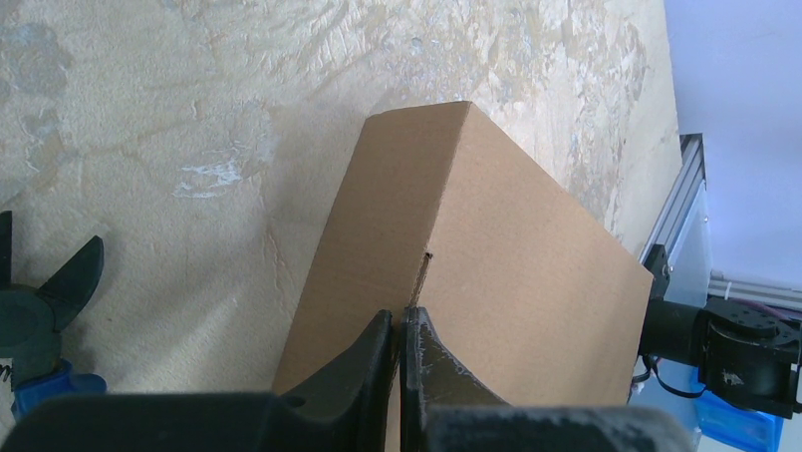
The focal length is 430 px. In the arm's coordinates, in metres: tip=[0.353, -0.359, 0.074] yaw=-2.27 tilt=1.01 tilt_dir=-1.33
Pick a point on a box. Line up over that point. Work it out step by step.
Box: pixel (458, 234)
Where the gripper would land: (357, 300)
Offset right in the image ≈ 0.024 m
Offset up in the image ≈ 0.026 m
Image right, in the arm's axes = (cos(yaw), sin(yaw)) = (cos(-2.27), sin(-2.27)) = (-0.644, -0.765)
Image up, in the arm's axes = (-sin(yaw), cos(yaw)) = (0.765, -0.644)
Move = offset right · image right + offset up · image up = 0.024 · (-0.644, -0.765) + 0.026 · (0.765, -0.644) = (0.004, -0.035) m
New position = tip + move = (0.353, -0.359) + (0.004, -0.035) = (0.357, -0.394) m
Length of the move = √(0.004² + (-0.035)²) = 0.035 m
Lined up to begin with (within 0.02 m)? 0.035 ≥ 0.02, so no
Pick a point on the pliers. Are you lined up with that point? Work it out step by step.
Pliers: pixel (36, 309)
Where the gripper would land: (357, 300)
Offset right in the image ≈ -0.094 m
Offset up in the image ≈ 0.009 m, after correcting for the viewing angle (in raw pixels, the point is below the landing spot)
Image right, in the arm's axes = (cos(yaw), sin(yaw)) = (cos(-2.27), sin(-2.27)) = (-0.644, -0.765)
Image up, in the arm's axes = (-sin(yaw), cos(yaw)) = (0.765, -0.644)
Move = offset right · image right + offset up · image up = -0.094 · (-0.644, -0.765) + 0.009 · (0.765, -0.644) = (0.067, 0.066) m
New position = tip + move = (0.353, -0.359) + (0.067, 0.066) = (0.420, -0.293) m
Length of the move = √(0.067² + 0.066²) = 0.094 m
Lined up (within 0.02 m)? 0.094 ≥ 0.02, so no
